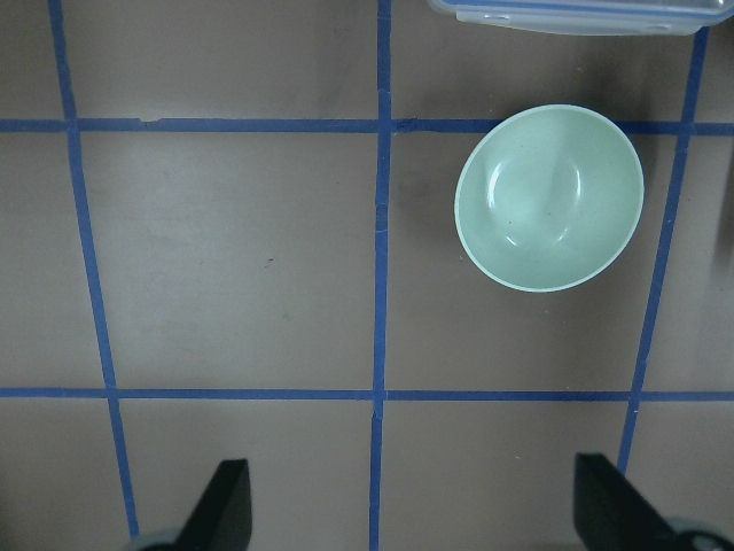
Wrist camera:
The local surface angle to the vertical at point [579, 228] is 37°.
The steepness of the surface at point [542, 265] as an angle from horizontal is 67°.
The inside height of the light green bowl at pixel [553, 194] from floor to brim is 2 inches.
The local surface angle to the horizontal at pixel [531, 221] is 6°.
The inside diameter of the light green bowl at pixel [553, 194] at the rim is 5 inches.
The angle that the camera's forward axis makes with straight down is 18°.
